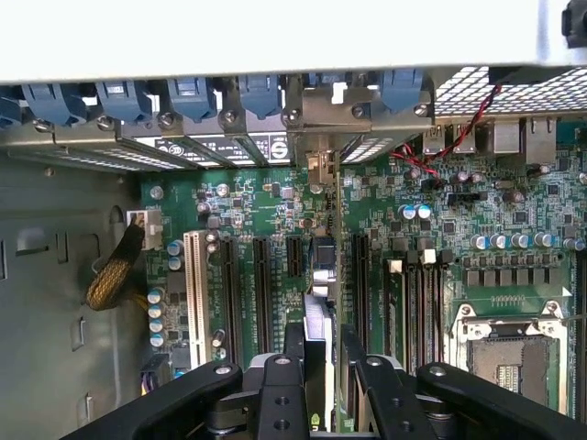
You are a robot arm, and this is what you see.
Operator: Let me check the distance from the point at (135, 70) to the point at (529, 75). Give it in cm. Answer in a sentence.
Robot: The point at (529, 75) lies at a distance from the point at (135, 70) of about 9.3cm.
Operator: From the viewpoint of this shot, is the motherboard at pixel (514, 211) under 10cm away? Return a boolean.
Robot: False
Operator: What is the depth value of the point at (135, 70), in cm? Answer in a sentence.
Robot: From the lens, the point at (135, 70) is about 7.3cm away.
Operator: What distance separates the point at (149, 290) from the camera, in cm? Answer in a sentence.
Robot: The depth of the point at (149, 290) is 22.9cm.
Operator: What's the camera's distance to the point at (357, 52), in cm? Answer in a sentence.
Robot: From the viewpoint of this photo, the point at (357, 52) is 7.3cm away.
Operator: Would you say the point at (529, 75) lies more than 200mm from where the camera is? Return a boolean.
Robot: False
